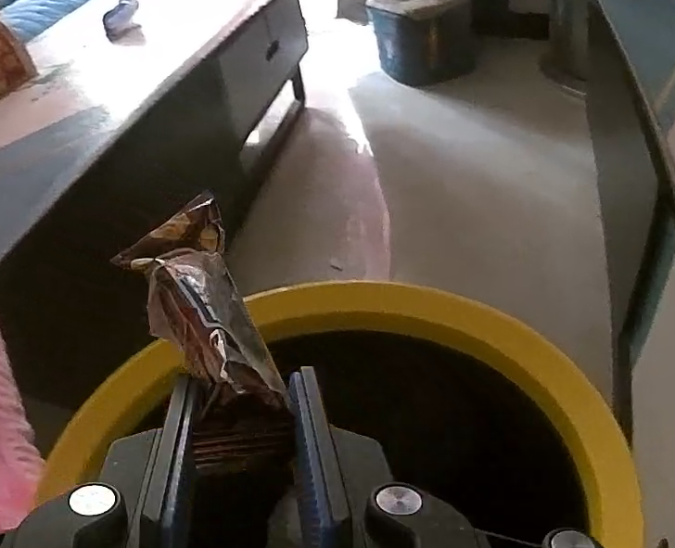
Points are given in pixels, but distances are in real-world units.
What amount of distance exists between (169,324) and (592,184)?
1.277m

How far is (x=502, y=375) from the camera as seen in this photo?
0.279m

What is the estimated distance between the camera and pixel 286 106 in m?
1.503

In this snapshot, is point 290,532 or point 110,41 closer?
point 290,532

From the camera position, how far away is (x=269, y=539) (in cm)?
35.1

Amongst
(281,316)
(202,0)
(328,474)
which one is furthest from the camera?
(202,0)

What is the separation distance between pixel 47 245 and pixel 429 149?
3.322ft

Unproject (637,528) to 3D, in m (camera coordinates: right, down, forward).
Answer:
(0.126, 0.101, 0.193)

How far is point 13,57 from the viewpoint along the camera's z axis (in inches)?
38.13

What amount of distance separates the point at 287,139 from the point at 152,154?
2.384ft

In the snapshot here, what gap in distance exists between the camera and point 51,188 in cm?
64.8

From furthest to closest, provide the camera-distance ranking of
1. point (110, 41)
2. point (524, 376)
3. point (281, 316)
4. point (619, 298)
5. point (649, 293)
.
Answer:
point (110, 41), point (619, 298), point (649, 293), point (281, 316), point (524, 376)

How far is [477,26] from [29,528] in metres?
2.030

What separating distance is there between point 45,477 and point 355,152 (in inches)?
50.44

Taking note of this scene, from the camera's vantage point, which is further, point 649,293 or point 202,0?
point 202,0

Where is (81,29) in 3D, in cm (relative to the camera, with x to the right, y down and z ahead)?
(-64.1, -63.7, 127.1)

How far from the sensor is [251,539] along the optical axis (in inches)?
14.41

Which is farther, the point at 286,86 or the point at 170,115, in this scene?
the point at 286,86

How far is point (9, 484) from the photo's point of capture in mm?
229

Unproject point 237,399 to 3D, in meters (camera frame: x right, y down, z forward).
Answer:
(-0.019, 0.024, 0.109)

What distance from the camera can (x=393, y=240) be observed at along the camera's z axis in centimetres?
116.6

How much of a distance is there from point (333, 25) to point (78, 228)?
1.711 metres

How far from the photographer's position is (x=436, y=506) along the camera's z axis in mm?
82
